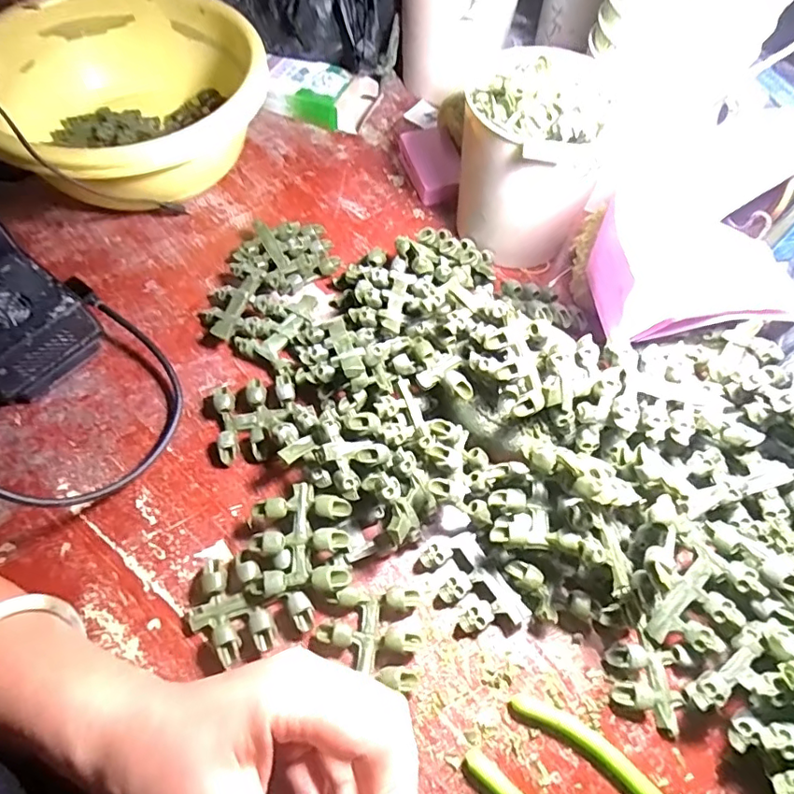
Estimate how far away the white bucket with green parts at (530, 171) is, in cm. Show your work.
Opposite edges: (540, 46), (523, 269)
Real size ~ 17.2 cm
Size in pixels = sqrt((540 - 523)**2 + (269 - 46)**2) = 224 px
Focal length ~ 520 px
Depth = focal length * real size / size in pixels = 520 * 17.2 / 224 = 39.9 cm
